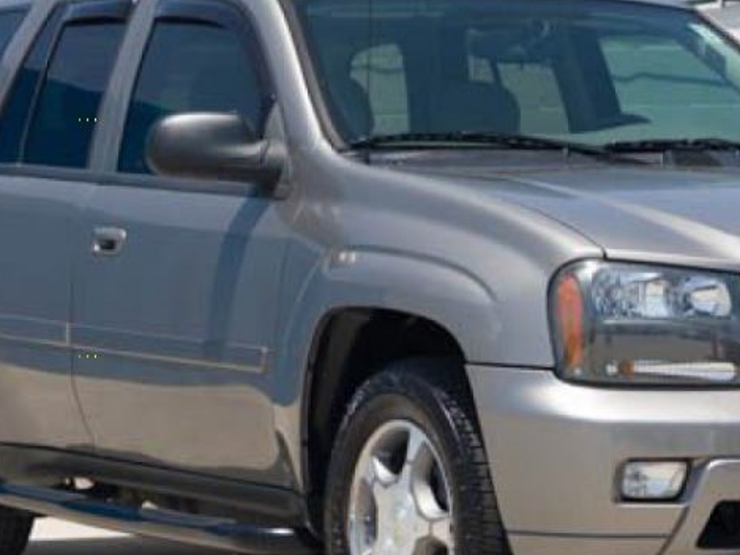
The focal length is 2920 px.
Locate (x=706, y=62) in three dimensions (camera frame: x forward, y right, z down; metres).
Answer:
(9.12, 1.05, -0.67)

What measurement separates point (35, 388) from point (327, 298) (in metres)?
1.78

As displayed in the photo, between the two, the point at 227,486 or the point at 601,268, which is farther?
the point at 227,486

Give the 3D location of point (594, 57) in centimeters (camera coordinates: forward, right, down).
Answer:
(883, 68, -67)

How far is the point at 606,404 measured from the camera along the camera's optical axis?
7036mm

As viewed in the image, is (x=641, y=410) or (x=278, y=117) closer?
(x=641, y=410)

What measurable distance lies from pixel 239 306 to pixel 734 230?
1.65 m

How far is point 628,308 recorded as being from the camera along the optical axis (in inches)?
280

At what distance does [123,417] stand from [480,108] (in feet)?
4.88

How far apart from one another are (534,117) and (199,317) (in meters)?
1.12

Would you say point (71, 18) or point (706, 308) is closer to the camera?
point (706, 308)

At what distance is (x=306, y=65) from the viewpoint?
8.36 meters

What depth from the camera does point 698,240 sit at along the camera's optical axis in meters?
7.20

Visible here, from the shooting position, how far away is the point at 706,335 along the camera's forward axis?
712cm

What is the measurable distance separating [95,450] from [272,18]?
1532 millimetres

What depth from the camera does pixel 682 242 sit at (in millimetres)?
7199

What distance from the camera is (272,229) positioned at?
322 inches

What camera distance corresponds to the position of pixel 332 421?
809 centimetres

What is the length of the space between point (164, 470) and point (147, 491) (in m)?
0.22

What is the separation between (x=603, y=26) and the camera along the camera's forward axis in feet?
29.7

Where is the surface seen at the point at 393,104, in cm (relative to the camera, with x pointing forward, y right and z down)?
(829, 7, -49)
